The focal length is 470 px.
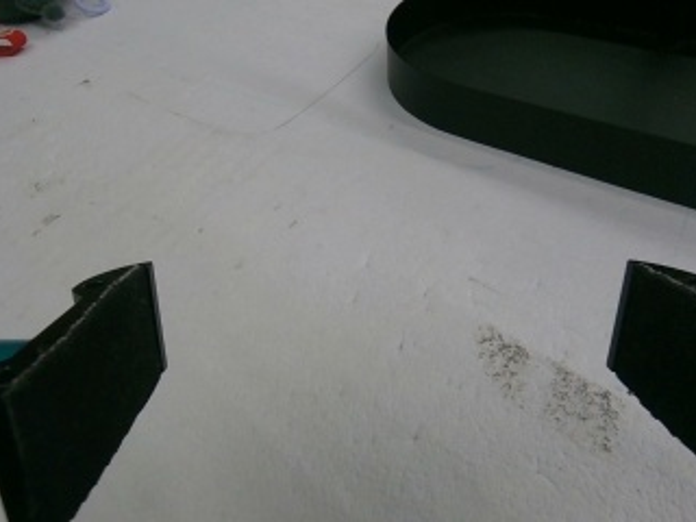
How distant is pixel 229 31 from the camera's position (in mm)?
365

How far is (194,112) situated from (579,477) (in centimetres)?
27.3

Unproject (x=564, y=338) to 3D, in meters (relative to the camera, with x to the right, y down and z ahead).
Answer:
(0.078, 0.028, 0.173)

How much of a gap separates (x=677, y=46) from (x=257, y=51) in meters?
0.272

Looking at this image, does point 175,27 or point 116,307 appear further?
point 175,27

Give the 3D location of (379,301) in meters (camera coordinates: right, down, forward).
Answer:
(0.012, 0.016, 0.190)

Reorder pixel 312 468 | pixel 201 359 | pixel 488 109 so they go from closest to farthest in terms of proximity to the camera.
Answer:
pixel 312 468 < pixel 201 359 < pixel 488 109

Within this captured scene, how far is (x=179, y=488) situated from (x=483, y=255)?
5.65 inches

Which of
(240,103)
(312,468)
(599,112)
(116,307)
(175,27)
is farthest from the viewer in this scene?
(175,27)

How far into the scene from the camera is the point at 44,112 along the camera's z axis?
307 millimetres

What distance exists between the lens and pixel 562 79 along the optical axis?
287 mm

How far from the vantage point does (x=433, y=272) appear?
19.7cm

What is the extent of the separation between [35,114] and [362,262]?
257 millimetres

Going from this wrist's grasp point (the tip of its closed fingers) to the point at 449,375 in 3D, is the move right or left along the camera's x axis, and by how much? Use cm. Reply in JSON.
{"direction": "right", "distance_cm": 3.0}

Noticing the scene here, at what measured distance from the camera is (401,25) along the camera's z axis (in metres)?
0.307

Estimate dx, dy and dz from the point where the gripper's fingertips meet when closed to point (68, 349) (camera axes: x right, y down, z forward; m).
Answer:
(-0.044, 0.006, -0.049)

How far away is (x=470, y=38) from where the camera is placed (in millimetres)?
328

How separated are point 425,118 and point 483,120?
0.036m

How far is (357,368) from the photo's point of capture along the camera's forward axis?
171mm

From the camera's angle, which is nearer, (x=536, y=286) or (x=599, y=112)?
(x=536, y=286)

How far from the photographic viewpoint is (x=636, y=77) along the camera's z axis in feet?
0.928

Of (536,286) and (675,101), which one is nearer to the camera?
(536,286)

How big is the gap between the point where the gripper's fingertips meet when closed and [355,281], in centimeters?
8.4

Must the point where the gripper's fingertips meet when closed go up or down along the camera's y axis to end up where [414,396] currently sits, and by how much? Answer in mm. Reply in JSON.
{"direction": "down", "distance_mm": 40}

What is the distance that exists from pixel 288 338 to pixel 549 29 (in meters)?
0.287

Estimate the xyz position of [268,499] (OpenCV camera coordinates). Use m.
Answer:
(-0.024, 0.073, 0.144)

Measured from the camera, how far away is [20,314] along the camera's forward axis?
197 millimetres
